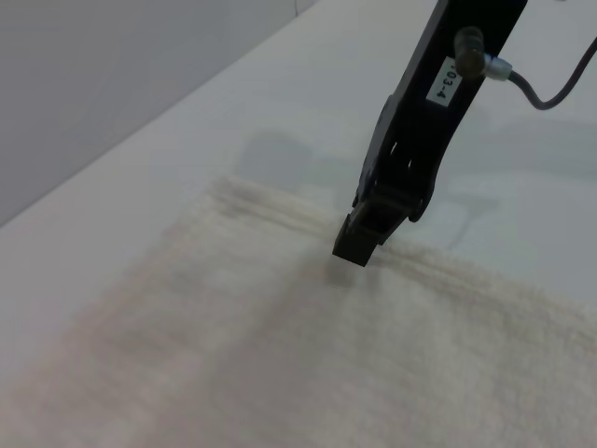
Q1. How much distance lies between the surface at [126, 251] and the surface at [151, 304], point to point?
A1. Looks like 0.052 m.

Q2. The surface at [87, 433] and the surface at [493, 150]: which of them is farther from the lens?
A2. I think the surface at [493, 150].

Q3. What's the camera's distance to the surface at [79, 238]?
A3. Depth: 0.369 m.

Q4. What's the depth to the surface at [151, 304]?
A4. Depth: 0.317 m.

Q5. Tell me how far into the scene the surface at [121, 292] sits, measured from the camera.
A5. Its depth is about 0.327 m.

